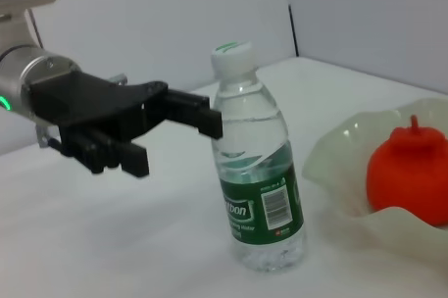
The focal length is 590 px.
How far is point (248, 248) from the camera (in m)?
0.46
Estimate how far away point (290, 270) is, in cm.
46.3
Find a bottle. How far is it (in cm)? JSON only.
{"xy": [257, 180], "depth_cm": 43.4}
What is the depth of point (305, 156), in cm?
64.9
